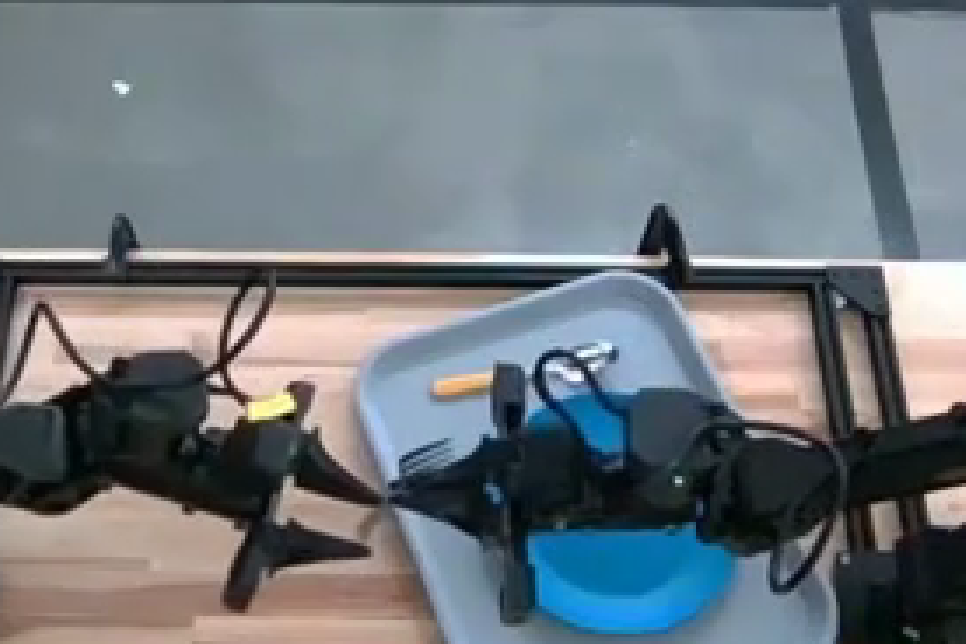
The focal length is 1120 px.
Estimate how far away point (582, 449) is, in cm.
77.8
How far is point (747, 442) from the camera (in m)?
0.786
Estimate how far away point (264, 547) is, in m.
0.804
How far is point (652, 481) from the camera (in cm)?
72.6
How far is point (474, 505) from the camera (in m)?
0.775
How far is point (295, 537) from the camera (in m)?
0.824
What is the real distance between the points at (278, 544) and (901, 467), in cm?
42.7
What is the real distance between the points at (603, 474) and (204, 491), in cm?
29.1
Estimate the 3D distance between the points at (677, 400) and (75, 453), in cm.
42.3
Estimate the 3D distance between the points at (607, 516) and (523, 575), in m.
0.079
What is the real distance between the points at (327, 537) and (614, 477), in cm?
21.9
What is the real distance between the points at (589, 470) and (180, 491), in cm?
30.0
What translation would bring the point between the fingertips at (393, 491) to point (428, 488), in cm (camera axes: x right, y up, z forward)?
2.5, 0.3, -0.1
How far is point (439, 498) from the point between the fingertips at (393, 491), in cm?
3.5
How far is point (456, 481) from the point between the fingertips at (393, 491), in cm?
4.6
